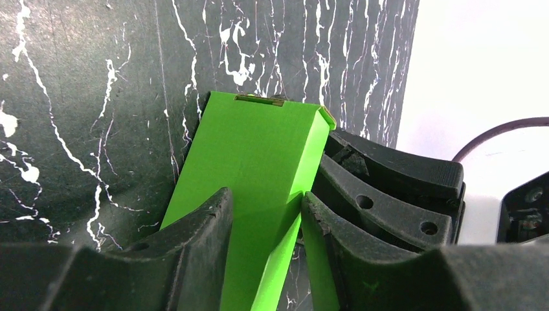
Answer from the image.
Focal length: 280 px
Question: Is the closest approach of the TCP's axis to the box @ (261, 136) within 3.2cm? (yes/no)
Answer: Yes

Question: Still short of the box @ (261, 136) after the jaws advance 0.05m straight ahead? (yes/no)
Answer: No

